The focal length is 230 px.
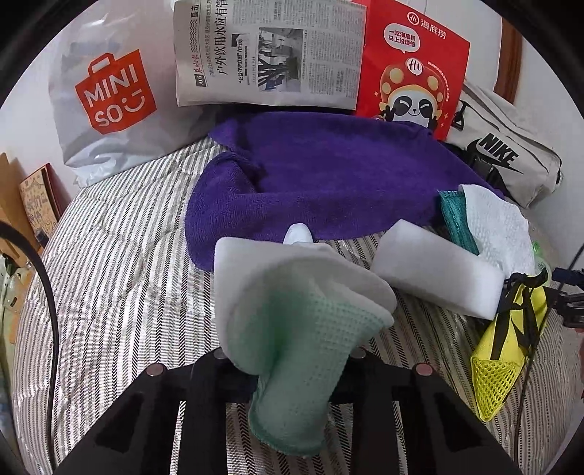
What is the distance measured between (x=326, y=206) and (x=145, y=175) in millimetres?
225

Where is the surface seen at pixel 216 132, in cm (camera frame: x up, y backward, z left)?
(14.3, -22.8, 8.5)

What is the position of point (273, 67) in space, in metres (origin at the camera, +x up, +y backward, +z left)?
(0.250, -0.225, 0.020)

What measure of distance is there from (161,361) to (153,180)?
205 mm

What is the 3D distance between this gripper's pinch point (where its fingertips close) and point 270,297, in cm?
7.1

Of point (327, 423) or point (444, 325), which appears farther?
point (444, 325)

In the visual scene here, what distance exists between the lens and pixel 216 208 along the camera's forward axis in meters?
0.131

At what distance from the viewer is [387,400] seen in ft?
0.179

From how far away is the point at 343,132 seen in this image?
0.292 meters

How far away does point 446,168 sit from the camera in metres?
0.268

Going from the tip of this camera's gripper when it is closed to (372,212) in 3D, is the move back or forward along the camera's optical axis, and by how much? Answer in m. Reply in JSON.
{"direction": "forward", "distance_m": 0.026}

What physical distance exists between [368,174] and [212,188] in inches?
6.82

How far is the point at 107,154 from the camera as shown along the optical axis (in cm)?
20.2

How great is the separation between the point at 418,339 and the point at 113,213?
29.0 cm

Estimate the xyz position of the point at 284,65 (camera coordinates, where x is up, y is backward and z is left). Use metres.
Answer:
(0.255, -0.225, 0.006)

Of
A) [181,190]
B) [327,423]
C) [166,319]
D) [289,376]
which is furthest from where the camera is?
[181,190]

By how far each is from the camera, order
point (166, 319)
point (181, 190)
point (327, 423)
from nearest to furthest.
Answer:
point (327, 423) < point (166, 319) < point (181, 190)

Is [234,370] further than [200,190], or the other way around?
[200,190]

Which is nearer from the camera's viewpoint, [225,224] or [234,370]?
[234,370]

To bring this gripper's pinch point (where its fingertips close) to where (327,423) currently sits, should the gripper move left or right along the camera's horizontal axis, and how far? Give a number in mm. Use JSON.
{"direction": "right", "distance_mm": 20}

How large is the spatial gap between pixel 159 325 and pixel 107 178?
251 millimetres

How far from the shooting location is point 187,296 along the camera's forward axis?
13.2cm

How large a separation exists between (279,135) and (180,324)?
25.3 cm

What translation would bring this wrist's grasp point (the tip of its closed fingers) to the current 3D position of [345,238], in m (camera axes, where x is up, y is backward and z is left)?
(0.046, -0.038, -0.044)

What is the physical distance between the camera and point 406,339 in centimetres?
11.9

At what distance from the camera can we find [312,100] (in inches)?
10.56

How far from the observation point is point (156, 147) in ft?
0.771
